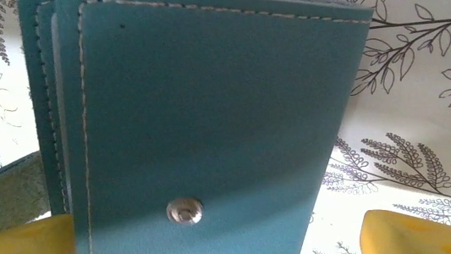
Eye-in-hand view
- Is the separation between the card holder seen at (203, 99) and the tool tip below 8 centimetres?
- yes
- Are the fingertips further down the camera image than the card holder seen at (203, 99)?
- yes
